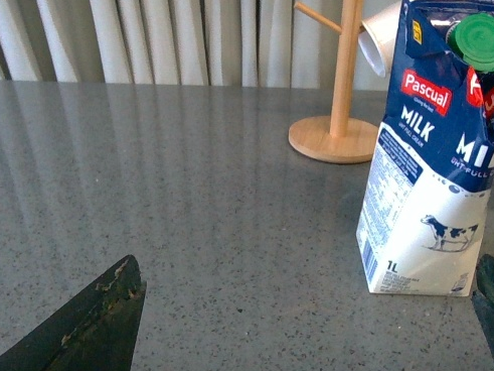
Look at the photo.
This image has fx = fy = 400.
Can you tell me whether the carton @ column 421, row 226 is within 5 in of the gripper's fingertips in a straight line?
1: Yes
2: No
2
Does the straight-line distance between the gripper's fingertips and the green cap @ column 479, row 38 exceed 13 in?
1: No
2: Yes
1
